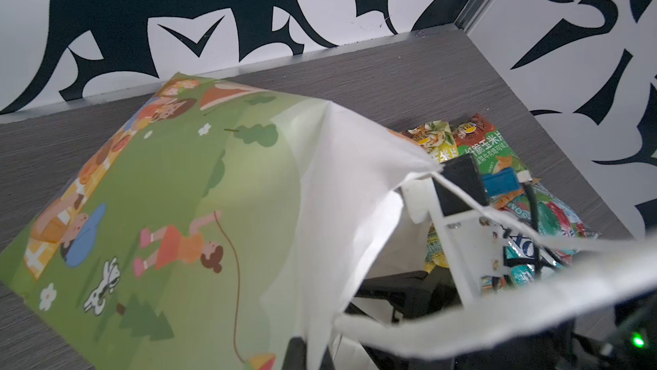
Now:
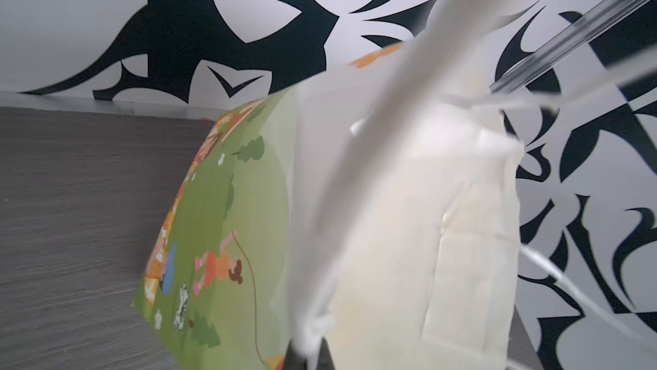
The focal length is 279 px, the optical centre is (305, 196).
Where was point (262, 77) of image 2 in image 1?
[223, 19]
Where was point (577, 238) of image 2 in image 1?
out of view
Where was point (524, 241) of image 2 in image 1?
[598, 117]
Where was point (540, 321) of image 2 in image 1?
[640, 208]
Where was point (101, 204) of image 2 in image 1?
hidden
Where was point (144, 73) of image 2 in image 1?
[98, 55]
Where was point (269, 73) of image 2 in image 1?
[229, 13]
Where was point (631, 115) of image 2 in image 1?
out of view
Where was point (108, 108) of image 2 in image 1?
[79, 104]
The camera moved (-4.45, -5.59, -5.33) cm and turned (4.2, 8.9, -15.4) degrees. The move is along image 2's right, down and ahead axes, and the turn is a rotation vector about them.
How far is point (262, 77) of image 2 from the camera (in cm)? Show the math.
Same point in image 1: (223, 19)
Lens distortion: small, but non-square pixels can throw off triangulation
Depth: about 43.7 cm
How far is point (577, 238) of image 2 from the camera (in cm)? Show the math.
Same point in image 1: out of view, so can't triangulate
Depth: about 56.5 cm
